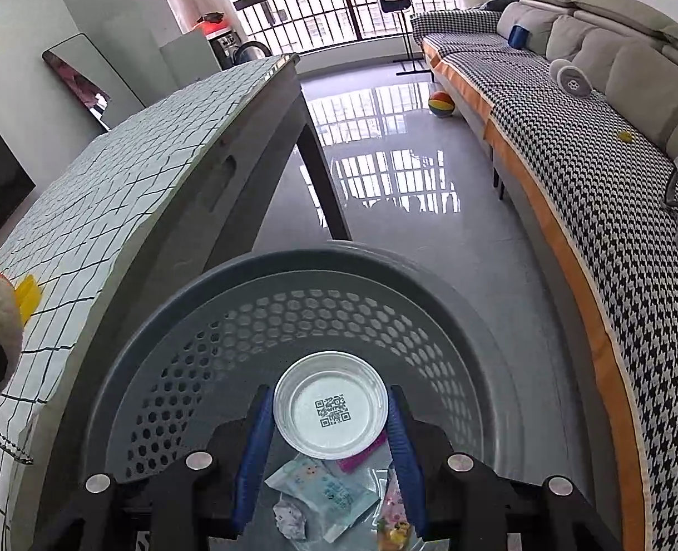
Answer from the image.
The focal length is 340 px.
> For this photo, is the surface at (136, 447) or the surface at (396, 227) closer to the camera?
the surface at (136, 447)
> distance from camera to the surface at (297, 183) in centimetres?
167.2 centimetres
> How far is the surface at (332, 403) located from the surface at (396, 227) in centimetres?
122.9 centimetres
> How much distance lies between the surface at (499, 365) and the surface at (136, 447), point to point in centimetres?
24.7 centimetres
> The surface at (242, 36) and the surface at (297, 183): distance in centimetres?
250.5 centimetres
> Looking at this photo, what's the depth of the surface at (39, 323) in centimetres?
23.3 centimetres
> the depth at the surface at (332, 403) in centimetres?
12.1 centimetres
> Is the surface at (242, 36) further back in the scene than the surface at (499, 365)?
yes
